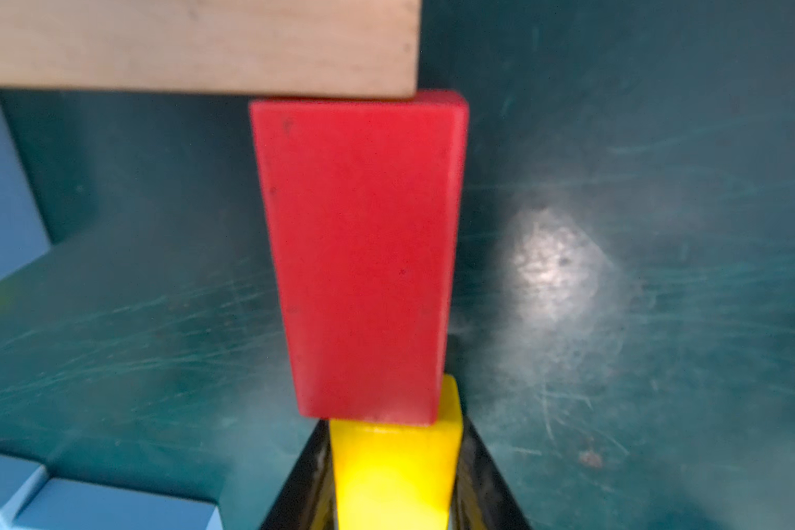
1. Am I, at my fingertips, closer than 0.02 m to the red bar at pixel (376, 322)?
no
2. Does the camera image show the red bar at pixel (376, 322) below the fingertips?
No.
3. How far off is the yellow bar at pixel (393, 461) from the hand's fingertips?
Approximately 1.9 cm.
